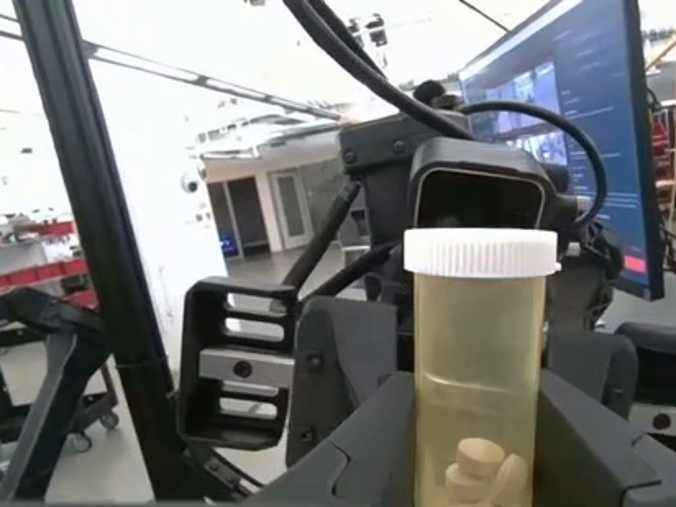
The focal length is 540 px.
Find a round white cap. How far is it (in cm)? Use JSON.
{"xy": [465, 253], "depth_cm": 8.4}
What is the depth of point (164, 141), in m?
3.12
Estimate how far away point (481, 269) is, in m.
0.08
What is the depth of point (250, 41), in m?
4.15
